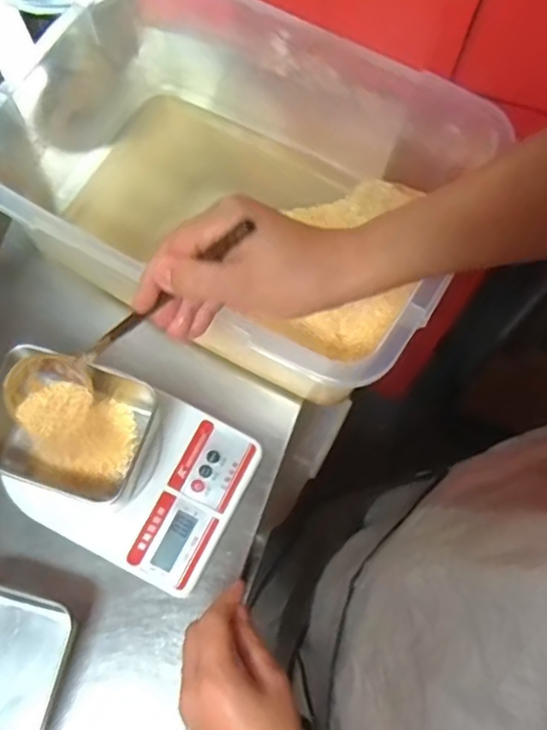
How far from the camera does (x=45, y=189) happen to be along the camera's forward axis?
635 millimetres

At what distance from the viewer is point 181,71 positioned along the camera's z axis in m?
0.74

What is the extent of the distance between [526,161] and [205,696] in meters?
0.37

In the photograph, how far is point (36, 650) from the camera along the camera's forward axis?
509 mm

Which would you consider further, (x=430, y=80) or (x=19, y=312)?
(x=19, y=312)

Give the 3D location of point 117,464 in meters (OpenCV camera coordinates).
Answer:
(-0.135, 0.087, 0.532)

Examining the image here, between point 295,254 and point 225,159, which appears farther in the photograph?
point 225,159

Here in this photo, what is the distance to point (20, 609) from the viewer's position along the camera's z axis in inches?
20.43

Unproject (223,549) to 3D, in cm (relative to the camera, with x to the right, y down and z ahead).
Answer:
(-4.5, 16.6, 54.7)

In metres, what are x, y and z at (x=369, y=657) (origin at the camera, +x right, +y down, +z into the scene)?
(0.050, 0.154, 0.318)

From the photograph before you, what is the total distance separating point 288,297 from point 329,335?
0.21 metres

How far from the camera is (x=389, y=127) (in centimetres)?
62.5

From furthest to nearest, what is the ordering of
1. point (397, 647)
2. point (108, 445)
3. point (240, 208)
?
point (108, 445) → point (240, 208) → point (397, 647)

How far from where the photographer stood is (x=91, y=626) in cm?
52.2

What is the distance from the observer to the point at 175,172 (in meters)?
0.71

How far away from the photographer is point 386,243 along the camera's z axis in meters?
0.37

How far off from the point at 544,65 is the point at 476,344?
0.58 meters

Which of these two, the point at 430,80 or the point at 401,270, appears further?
the point at 430,80

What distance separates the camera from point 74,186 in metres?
0.69

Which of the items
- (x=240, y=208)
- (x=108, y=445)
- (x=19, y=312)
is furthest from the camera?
(x=19, y=312)

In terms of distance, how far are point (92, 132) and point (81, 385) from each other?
33.2 cm

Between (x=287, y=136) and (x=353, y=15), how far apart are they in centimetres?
13.3

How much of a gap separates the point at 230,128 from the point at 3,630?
0.56m
